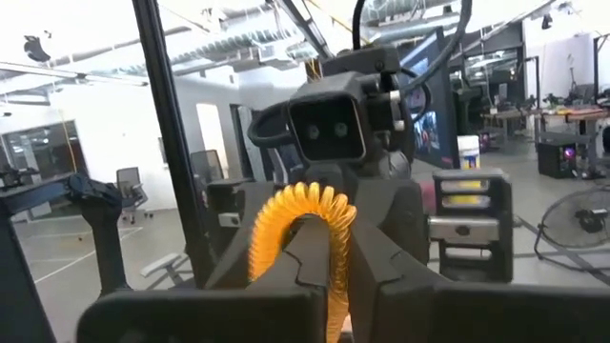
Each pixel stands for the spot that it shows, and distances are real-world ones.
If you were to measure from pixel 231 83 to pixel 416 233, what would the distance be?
553.5 cm

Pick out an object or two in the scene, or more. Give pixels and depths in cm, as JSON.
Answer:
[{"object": "orange spring keychain", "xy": [303, 201], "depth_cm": 9.7}]

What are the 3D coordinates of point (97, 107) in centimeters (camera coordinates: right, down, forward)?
(-326.3, -106.5, 489.4)

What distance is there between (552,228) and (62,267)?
5258 millimetres

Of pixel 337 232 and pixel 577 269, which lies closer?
pixel 337 232

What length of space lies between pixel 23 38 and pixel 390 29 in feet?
16.98

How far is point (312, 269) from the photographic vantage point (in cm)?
6.6

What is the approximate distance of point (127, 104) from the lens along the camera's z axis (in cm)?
498.7

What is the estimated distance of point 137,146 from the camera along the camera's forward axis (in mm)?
5101

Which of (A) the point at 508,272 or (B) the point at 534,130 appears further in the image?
(B) the point at 534,130

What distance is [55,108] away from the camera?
4743 millimetres

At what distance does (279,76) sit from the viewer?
530.6 centimetres

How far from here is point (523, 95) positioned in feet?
16.57

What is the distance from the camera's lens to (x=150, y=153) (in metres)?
5.15

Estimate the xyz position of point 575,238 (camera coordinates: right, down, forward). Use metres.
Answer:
(2.033, 0.483, 2.270)

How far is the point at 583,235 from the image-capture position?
224.4 centimetres

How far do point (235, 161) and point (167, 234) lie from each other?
1796 millimetres
